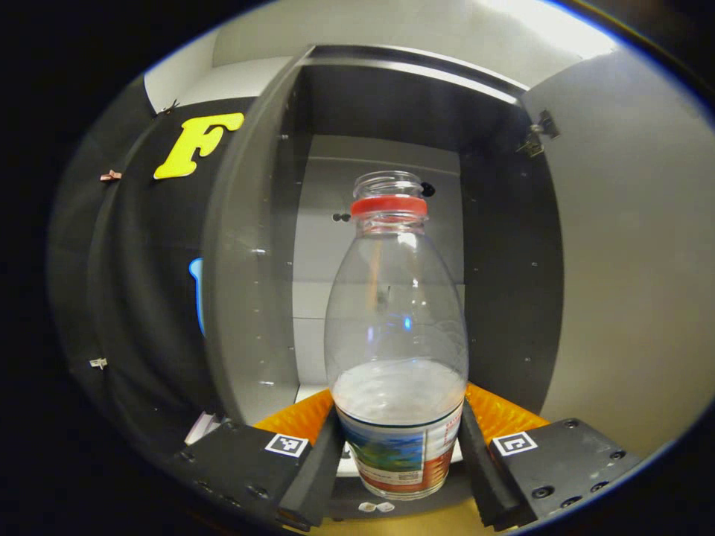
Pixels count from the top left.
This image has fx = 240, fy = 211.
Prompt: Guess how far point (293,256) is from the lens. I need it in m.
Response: 0.451 meters.

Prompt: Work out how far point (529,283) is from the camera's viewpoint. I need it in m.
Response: 0.270 meters.

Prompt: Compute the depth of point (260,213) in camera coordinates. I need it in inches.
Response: 9.2 inches.

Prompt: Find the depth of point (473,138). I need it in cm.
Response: 39.7 centimeters.

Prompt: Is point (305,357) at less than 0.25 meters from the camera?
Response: Nope.

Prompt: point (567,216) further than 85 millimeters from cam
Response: Yep.

